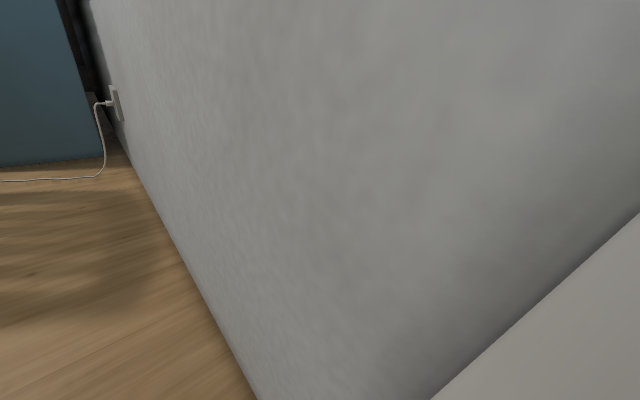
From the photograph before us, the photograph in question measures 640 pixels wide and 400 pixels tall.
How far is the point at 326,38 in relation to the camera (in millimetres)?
146

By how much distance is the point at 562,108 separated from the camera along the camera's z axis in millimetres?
82

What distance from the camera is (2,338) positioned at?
1.680 ft

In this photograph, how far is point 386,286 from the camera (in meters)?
0.161

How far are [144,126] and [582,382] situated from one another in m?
0.837

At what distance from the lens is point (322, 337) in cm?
24.1

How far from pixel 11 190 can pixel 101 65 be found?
0.582 m

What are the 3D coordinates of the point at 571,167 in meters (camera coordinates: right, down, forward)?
(0.087, -0.011, 0.084)

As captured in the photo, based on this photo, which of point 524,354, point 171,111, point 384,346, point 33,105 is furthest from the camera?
point 33,105

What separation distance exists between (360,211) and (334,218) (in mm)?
27

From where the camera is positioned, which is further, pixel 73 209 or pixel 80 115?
pixel 80 115

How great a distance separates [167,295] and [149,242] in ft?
0.745

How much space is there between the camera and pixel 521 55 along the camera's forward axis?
3.39 inches

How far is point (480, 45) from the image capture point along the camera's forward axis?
0.094 metres

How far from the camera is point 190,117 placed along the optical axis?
14.29 inches

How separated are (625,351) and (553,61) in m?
0.086

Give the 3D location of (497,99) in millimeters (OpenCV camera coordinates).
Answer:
(69, -39, 94)

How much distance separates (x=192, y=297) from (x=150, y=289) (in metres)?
0.114

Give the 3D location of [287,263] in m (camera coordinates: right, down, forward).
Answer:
(-0.034, 0.066, 0.255)

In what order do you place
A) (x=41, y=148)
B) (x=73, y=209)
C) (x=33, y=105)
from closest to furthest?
(x=73, y=209) < (x=33, y=105) < (x=41, y=148)

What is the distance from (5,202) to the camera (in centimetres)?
81.3

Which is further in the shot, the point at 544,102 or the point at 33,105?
the point at 33,105
